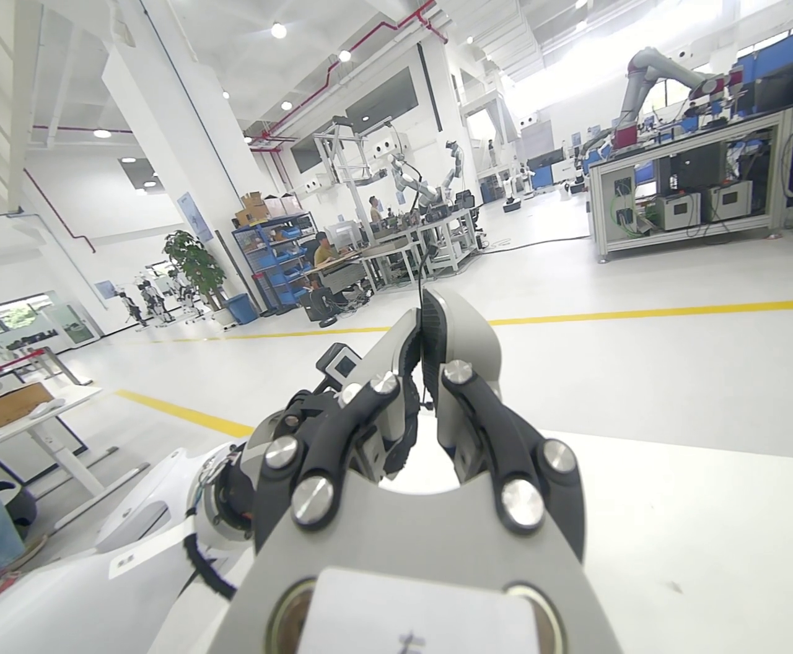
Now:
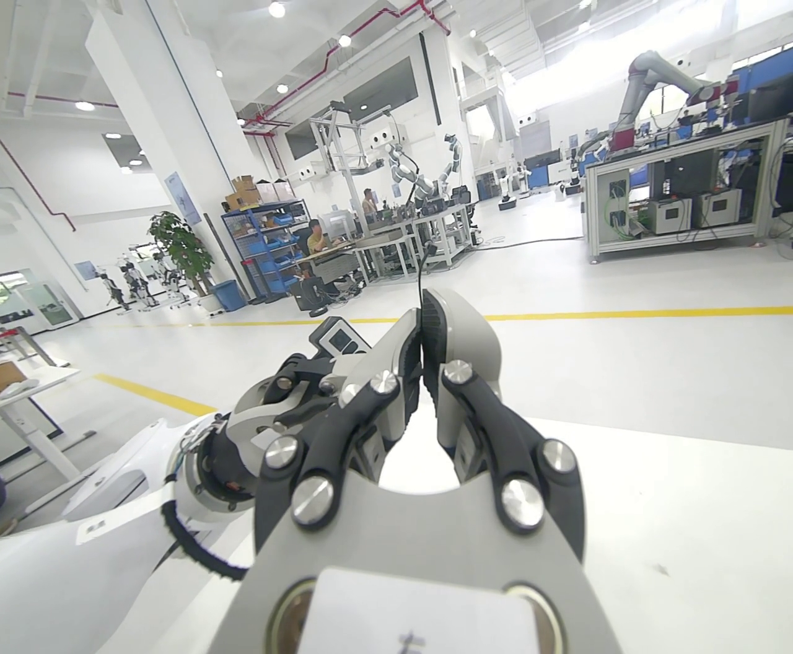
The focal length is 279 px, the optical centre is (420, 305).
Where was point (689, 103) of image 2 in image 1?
[692, 97]
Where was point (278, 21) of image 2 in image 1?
[280, 42]
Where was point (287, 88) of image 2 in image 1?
[291, 105]
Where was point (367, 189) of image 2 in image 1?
[371, 197]
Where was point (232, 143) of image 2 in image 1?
[239, 161]
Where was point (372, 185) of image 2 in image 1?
[376, 193]
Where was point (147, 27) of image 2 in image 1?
[156, 55]
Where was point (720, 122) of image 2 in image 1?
[726, 114]
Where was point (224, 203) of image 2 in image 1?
[234, 219]
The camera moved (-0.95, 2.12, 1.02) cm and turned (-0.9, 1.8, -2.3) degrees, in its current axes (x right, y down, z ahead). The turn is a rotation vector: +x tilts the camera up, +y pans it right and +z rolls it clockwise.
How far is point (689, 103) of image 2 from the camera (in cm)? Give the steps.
Match in image 1: (692, 97)
Lens distortion: small
With the camera's turn undone = (692, 97) rotated by (0.9, -1.8, 2.3) degrees = (686, 107)
Shift in y = 107 - 103 = 4 px, too small to triangulate
Estimated depth: about 243.9 cm
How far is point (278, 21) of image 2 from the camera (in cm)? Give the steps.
Match in image 1: (280, 42)
Lens distortion: small
With the camera's turn undone = (280, 42) rotated by (0.9, -1.8, 2.3) degrees = (278, 23)
Shift in y = 23 - 21 = 2 px, too small to triangulate
Estimated depth: about 463.7 cm
